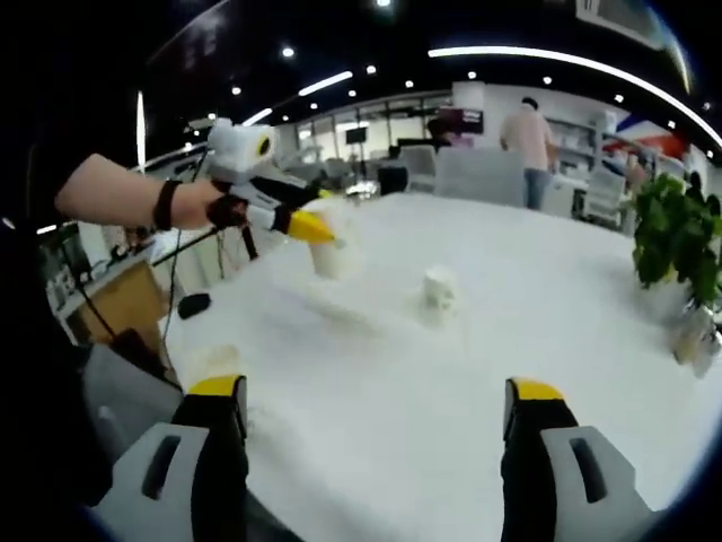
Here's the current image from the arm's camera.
Point (470,424) appears at a camera distance of 21 cm.
From the viewpoint, point (475,89) is farther than point (464,112) by approximately 118 cm.
Depth comparison of point (393,330) and point (385,150): the farther is point (385,150).
Between point (345,122) and point (387,401), the object deeper in the scene is point (345,122).
The segment joining point (464,112) and point (387,401) has a length of 310 cm.
